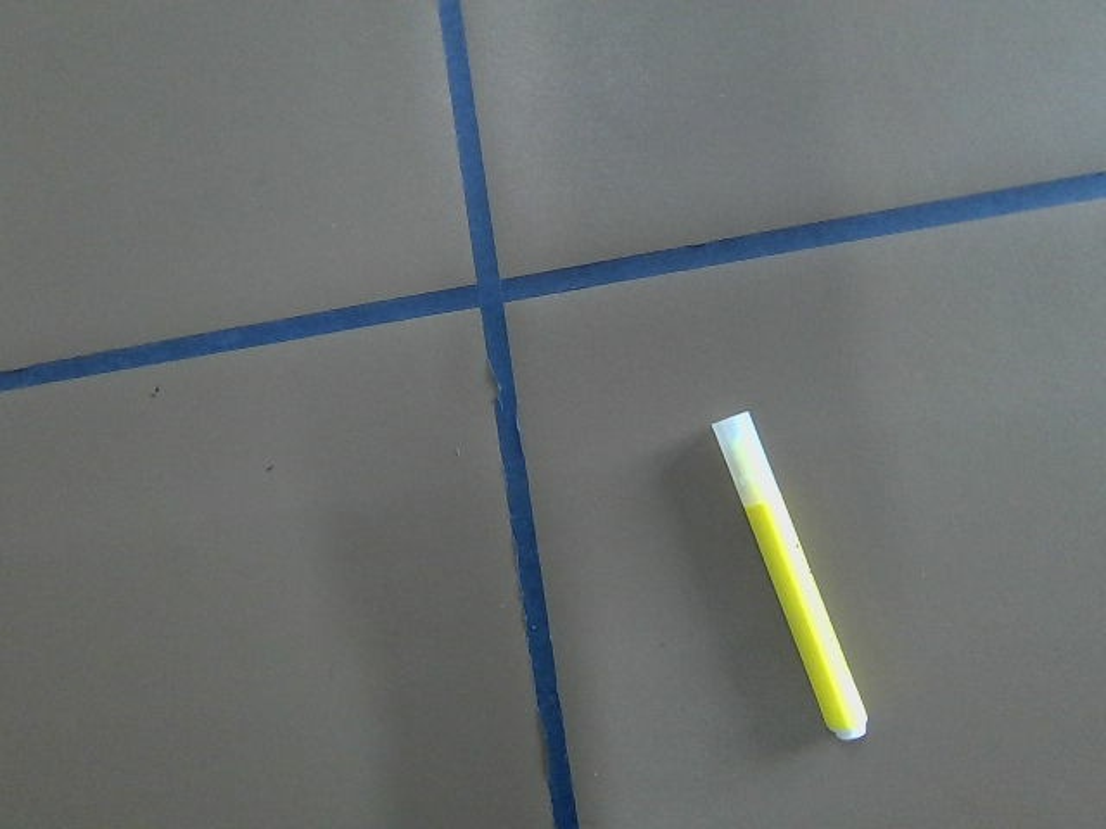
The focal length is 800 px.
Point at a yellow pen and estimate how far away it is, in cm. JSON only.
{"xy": [778, 539], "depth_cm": 31.5}
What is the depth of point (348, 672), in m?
0.349
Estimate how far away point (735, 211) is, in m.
0.332
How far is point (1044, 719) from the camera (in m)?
0.310
